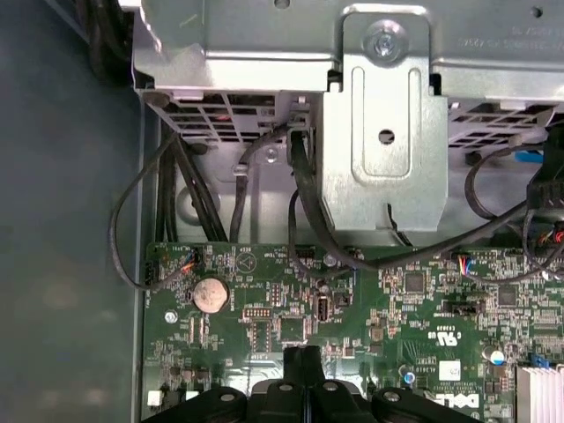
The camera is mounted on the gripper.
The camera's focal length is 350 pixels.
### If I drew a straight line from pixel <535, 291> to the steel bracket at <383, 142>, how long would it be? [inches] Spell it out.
six inches

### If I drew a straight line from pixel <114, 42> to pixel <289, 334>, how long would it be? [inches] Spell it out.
seven inches

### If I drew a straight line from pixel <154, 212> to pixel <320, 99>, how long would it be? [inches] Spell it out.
five inches

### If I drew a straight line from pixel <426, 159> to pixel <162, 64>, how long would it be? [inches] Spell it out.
four inches

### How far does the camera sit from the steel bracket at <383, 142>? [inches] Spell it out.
five inches

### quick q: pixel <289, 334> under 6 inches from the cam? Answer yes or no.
no

